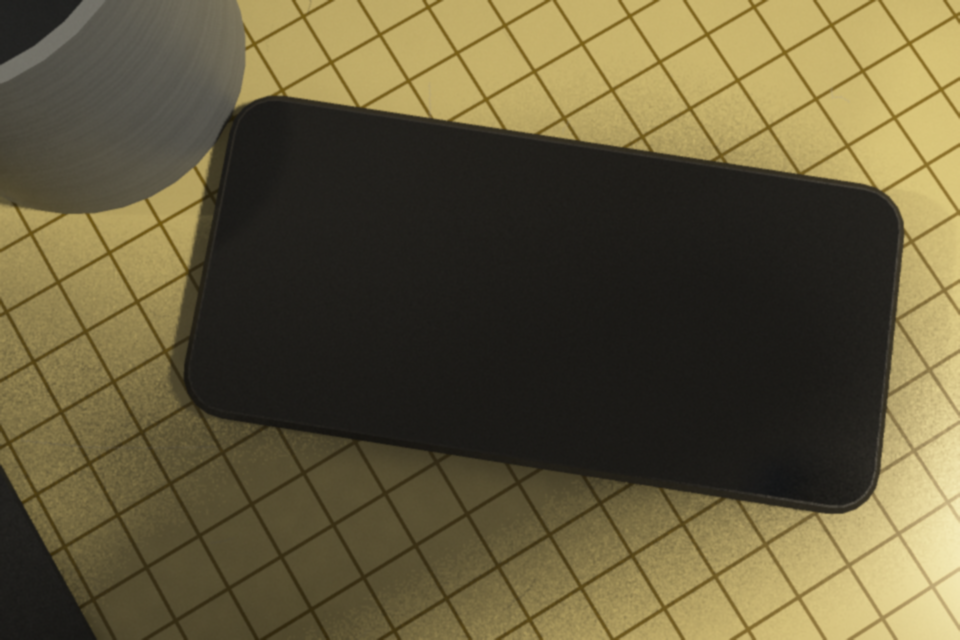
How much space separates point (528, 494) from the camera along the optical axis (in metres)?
0.238

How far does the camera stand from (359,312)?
0.235 m

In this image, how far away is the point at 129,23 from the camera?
0.184 meters

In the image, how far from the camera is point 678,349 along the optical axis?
9.22 inches

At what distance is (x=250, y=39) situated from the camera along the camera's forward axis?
0.828 ft

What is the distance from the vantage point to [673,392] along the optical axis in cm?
23.3

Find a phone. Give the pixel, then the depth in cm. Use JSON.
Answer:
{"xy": [549, 304], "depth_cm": 23.5}

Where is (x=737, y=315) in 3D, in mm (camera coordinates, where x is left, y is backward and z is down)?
(-58, -235, -1)

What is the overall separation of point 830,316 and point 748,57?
6.7cm

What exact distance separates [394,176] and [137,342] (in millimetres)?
72

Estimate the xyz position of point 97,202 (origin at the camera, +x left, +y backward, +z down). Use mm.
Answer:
(88, -239, -27)

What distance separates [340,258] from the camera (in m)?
0.237

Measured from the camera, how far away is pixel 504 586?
235mm

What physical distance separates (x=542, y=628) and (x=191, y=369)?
0.098 m

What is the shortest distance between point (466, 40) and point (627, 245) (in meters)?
0.065
